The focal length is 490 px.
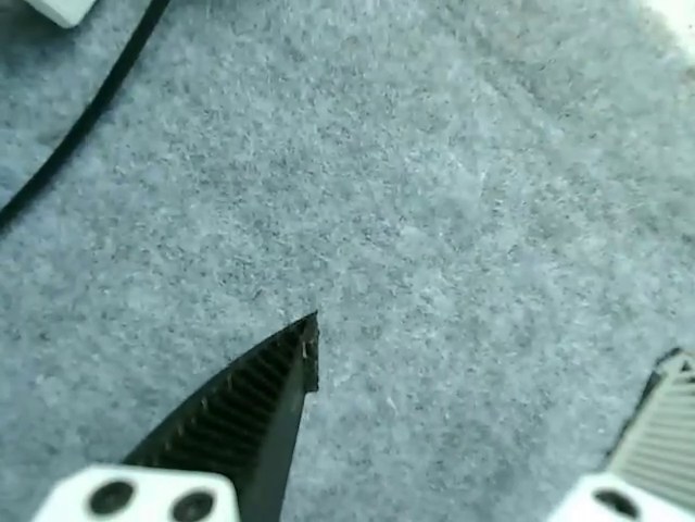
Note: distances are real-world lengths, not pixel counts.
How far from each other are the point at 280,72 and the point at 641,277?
0.114 metres

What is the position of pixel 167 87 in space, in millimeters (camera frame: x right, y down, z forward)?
(-47, -46, 129)

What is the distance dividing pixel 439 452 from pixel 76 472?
0.331 ft

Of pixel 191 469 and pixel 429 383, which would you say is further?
pixel 429 383

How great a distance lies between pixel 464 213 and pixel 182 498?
0.317ft

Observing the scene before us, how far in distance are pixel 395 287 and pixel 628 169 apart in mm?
72

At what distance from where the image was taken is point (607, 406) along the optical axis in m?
0.140

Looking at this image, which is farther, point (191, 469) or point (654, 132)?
point (654, 132)

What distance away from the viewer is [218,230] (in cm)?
13.3

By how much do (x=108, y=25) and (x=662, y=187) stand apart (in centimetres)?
15.5

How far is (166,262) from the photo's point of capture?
5.23 inches

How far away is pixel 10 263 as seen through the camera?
13.2cm

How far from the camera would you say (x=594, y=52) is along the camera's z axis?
0.435 ft

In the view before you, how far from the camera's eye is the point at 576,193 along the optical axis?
0.444 feet

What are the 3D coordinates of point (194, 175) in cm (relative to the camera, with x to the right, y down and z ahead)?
(-4.1, -2.3, 13.1)

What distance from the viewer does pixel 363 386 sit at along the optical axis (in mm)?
136

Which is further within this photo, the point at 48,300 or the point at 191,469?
the point at 48,300

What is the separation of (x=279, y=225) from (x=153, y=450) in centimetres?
6.7

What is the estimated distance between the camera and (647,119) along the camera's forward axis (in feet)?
0.441

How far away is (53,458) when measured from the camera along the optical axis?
136 mm

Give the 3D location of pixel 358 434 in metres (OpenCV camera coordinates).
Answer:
(0.003, 0.048, 0.137)
